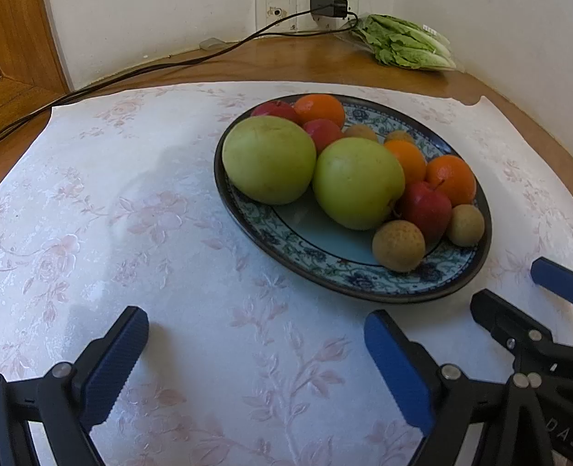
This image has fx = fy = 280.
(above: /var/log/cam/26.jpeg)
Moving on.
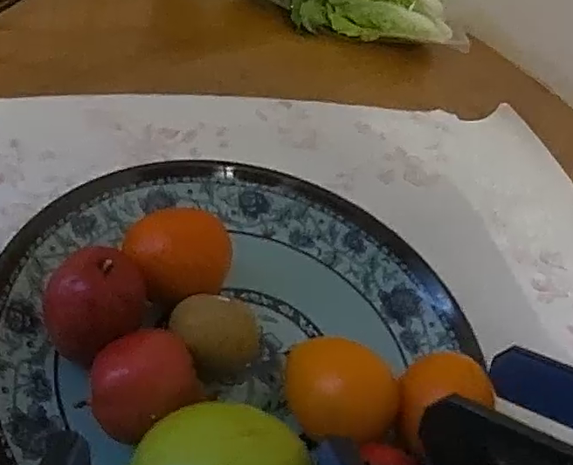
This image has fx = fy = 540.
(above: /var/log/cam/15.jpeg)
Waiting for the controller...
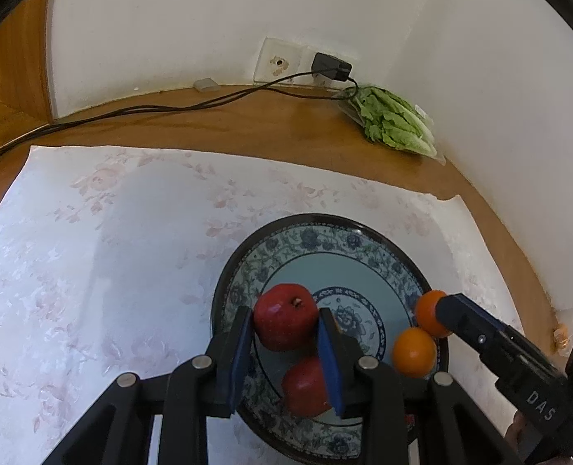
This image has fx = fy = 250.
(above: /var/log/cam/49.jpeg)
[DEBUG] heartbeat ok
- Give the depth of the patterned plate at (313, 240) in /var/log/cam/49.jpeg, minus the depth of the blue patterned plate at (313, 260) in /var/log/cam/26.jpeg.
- 0.064 m
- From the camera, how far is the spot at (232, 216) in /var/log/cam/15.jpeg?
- around 0.219 m
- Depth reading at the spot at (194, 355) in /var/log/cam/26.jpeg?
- around 0.103 m
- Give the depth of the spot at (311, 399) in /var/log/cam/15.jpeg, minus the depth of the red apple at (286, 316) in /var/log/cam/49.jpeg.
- 0.039 m
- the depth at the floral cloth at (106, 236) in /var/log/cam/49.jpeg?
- around 0.145 m
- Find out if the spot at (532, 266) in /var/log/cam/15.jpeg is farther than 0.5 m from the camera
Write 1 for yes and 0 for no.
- 0
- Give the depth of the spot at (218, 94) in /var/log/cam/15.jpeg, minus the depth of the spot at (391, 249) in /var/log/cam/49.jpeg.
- 0.114 m
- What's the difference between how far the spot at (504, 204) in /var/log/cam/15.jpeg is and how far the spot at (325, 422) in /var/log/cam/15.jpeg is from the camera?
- around 0.176 m
